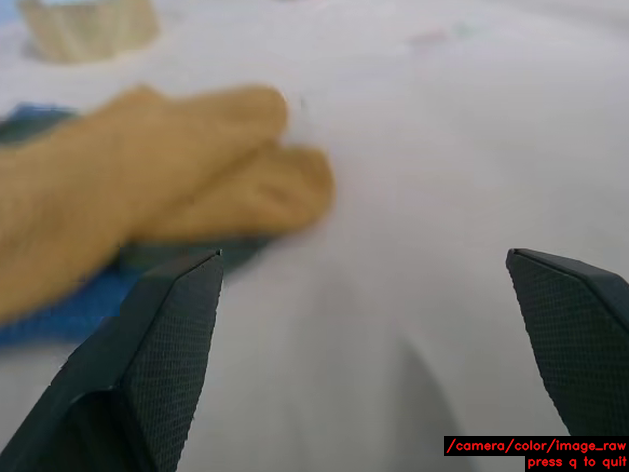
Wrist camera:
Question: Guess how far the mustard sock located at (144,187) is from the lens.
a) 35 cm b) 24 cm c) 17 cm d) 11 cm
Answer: c)

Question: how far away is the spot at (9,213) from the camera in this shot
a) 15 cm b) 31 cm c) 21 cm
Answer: a)

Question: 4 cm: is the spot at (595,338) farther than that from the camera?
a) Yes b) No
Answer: a)

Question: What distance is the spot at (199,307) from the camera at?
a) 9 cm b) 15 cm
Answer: a)

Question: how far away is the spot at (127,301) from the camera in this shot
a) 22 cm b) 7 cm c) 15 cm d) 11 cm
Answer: b)

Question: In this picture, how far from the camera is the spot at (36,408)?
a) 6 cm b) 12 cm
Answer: a)

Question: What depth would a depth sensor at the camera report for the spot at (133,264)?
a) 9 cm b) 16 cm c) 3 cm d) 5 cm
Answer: b)

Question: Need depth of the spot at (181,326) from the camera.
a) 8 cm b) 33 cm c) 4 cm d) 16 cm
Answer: a)

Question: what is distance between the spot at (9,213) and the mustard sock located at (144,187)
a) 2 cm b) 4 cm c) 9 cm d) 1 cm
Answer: b)

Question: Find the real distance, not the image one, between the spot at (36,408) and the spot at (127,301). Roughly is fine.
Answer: 2 cm

